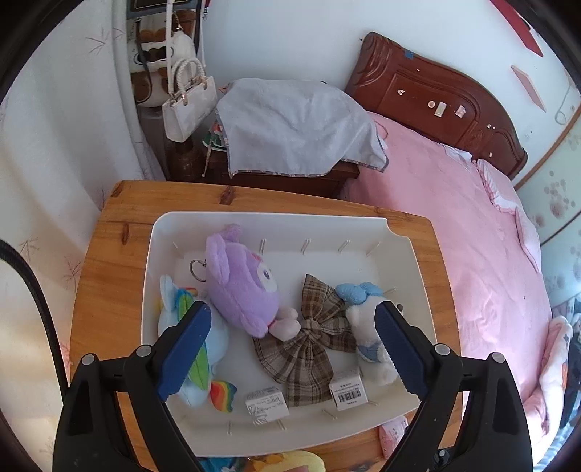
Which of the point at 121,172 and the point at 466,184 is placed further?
the point at 466,184

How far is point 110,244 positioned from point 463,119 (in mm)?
1358

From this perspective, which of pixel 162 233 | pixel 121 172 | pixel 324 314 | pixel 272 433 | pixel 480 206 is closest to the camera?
pixel 272 433

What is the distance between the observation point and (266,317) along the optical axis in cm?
20.0

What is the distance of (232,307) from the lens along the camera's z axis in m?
0.191

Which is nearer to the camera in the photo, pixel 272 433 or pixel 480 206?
pixel 272 433

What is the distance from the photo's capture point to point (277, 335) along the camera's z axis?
23.0cm

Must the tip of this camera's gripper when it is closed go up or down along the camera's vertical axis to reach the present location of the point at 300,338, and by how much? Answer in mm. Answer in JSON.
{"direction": "down", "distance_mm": 75}

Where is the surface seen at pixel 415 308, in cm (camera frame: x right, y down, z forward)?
(16.5, 8.8, 25.5)

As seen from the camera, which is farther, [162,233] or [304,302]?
[304,302]

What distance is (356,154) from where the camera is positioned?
639mm

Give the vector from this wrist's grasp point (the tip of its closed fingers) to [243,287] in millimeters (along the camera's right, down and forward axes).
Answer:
(-43, 6, 62)

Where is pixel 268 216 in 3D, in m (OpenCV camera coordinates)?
(-0.025, -0.027, 0.236)

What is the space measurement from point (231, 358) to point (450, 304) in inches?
16.05

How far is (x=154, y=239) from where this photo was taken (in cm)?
19.9

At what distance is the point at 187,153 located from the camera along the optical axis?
788 mm

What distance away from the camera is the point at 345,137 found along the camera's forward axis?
0.620 meters

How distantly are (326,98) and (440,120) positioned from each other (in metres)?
0.611

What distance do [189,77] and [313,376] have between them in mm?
712

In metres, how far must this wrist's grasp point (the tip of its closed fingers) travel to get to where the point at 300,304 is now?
0.160

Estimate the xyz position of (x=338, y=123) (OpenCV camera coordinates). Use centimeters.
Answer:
(14.6, -36.8, 61.4)

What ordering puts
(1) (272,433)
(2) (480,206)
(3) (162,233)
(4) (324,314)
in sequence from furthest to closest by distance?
(2) (480,206)
(4) (324,314)
(3) (162,233)
(1) (272,433)

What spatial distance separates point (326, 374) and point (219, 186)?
318 millimetres

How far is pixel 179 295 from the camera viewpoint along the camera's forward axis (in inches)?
6.75

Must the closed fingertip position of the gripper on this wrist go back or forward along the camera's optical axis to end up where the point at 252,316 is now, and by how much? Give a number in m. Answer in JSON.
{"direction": "forward", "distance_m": 0.063}

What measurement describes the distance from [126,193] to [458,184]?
123.2 centimetres

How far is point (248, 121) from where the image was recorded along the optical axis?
1.784 ft
